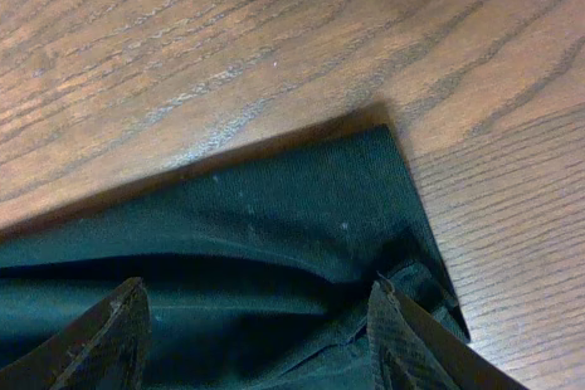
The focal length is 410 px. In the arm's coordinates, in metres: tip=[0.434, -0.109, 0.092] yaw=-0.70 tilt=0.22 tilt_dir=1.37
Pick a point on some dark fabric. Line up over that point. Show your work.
Dark fabric: at (258, 245)
Where the gripper would land: (282, 189)
Error right in the picture: about -0.011 m
Error up in the picture: about -0.029 m
Picture right, in the arm's axes = (cos(yaw), sin(yaw)) = (cos(-0.70), sin(-0.70)) = (0.765, -0.644)
Picture up, in the arm's axes = (-sin(yaw), cos(yaw)) = (0.644, 0.765)
Move = error right * picture right + error up * picture up = -0.011 * (0.765, -0.644) + (-0.029) * (0.644, 0.765) = (-0.027, -0.015) m
New position = tip + move = (0.434, -0.109) + (-0.027, -0.015) = (0.407, -0.124) m
Distance to move = sqrt((-0.027)^2 + (-0.015)^2) = 0.031 m
Lined up already (within 0.02 m)? 0.031 >= 0.02, so no
